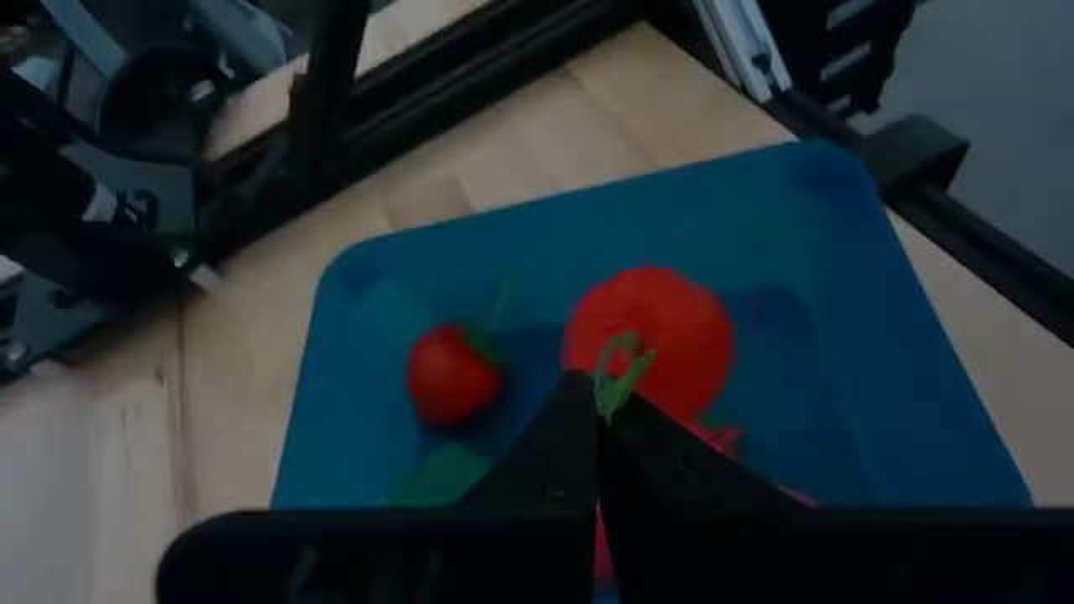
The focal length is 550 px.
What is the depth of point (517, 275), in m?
0.222
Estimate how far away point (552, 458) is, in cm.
6.9
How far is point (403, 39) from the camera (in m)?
0.434
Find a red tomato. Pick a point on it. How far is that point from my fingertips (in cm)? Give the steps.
Where the fingertips would meet: pixel (591, 402), depth ≈ 11.0 cm
Red tomato: pixel (453, 378), depth ≈ 20.9 cm
Forward = object depth - fingertip depth = 20.9 - 11.0 = 9.9 cm
Right of the fingertips ≈ -4.4 cm
Down from the fingertips ≈ 0.8 cm
Distance = √(forward² + right² + down²) = √(9.9² + (-4.4)² + 0.8²) = 10.9 cm
